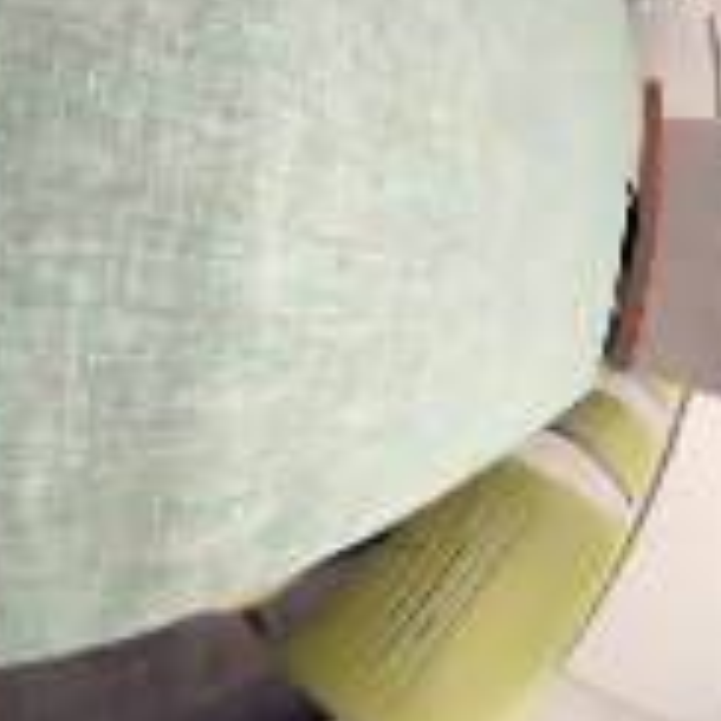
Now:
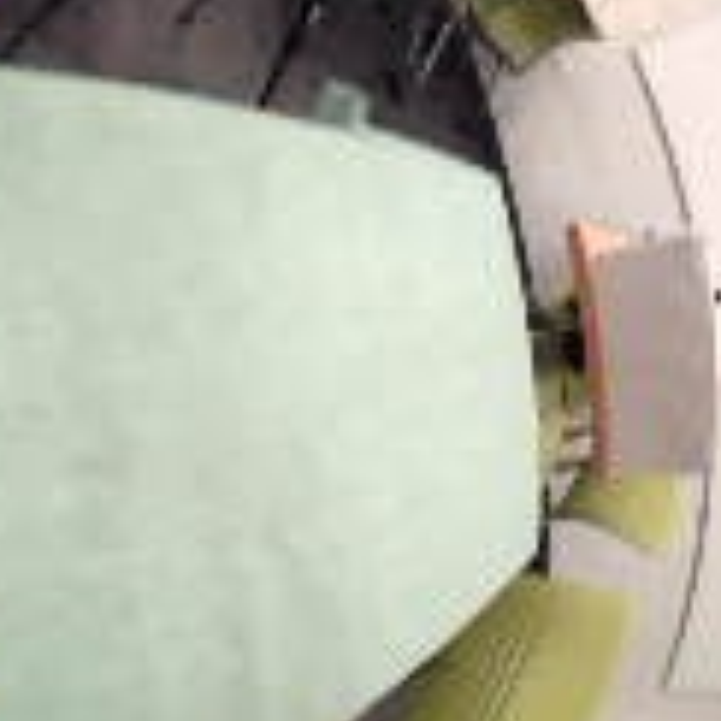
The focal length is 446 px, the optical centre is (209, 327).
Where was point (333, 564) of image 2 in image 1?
[469, 94]
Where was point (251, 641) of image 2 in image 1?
[302, 97]
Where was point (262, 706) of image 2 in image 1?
[277, 353]
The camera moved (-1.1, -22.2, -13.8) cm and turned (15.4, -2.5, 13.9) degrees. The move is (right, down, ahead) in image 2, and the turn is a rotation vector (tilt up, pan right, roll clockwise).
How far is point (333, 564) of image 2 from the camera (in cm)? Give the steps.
Match in image 1: (469, 94)
Lens distortion: too large to triangulate
Depth ≈ 27.5 cm
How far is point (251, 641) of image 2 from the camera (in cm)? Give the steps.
Match in image 1: (302, 97)
Lens distortion: too large to triangulate
Depth ≈ 23.7 cm
